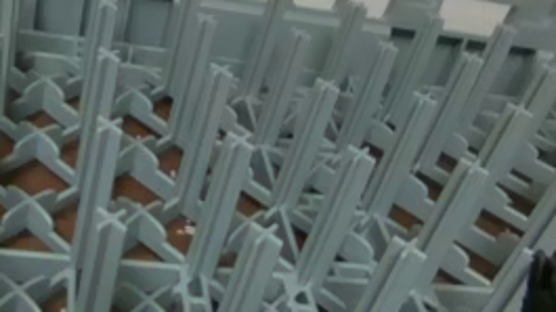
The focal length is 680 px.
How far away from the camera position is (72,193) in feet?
1.09

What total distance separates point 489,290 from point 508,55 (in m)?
0.24

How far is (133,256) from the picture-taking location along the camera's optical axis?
0.32m

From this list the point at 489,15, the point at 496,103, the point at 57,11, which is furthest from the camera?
the point at 489,15

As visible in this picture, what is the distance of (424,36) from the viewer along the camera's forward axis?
50.0cm

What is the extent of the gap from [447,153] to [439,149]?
0.02m

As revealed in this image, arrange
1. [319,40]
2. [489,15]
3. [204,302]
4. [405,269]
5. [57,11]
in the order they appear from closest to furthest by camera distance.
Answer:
[405,269]
[204,302]
[57,11]
[319,40]
[489,15]

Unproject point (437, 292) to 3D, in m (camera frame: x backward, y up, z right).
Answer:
(-0.353, -0.064, 0.075)

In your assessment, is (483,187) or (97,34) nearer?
(483,187)

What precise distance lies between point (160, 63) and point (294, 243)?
6.82 inches

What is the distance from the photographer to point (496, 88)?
554 mm

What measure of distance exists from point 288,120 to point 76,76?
0.14 metres

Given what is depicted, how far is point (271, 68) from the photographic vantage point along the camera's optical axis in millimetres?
487

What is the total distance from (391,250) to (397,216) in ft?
0.51

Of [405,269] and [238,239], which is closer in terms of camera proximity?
[405,269]

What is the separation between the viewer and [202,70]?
0.39 meters

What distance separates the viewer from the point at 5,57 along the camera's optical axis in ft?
1.16

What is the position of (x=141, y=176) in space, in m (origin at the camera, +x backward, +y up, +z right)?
(-0.369, -0.011, -0.075)

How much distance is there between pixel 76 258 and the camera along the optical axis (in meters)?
0.30

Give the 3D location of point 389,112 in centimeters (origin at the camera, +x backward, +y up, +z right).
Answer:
(-49.7, 3.2, 7.6)

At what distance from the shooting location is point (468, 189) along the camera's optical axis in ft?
1.06

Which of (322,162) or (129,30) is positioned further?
(129,30)

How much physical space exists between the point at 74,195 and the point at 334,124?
0.18 meters
